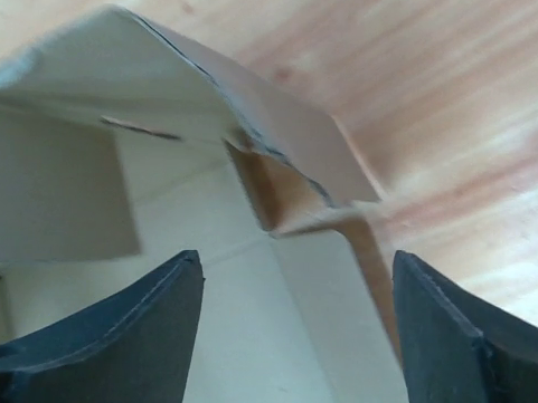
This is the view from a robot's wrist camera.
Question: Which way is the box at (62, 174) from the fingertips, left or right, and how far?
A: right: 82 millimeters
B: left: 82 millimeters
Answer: B

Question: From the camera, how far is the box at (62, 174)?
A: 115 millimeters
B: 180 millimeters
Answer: B

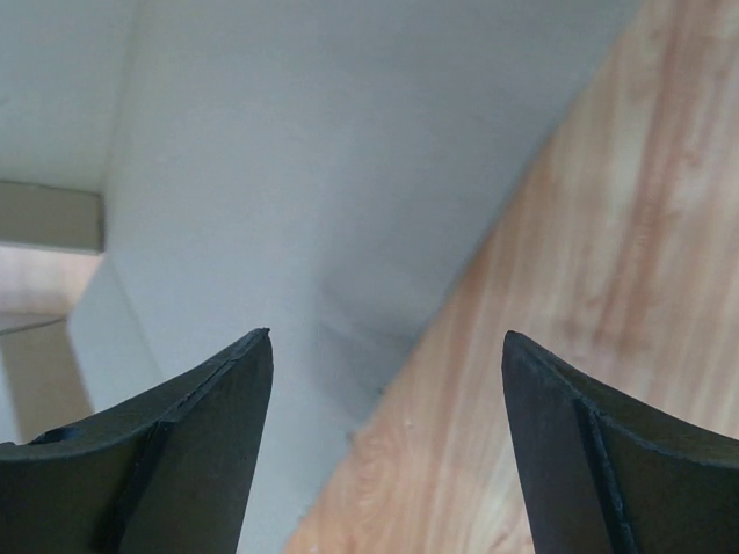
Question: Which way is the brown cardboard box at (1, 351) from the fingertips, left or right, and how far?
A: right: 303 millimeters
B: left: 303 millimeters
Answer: B

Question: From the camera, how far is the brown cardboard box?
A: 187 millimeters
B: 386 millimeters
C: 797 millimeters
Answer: B

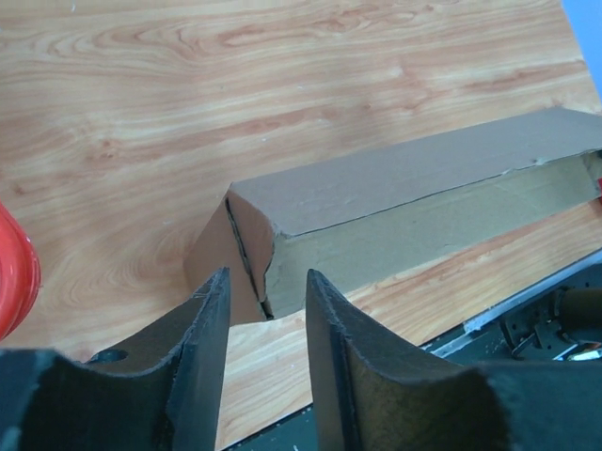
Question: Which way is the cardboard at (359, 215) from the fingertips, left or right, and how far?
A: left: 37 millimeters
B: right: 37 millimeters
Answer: B

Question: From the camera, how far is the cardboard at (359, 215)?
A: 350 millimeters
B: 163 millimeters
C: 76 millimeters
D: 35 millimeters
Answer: B

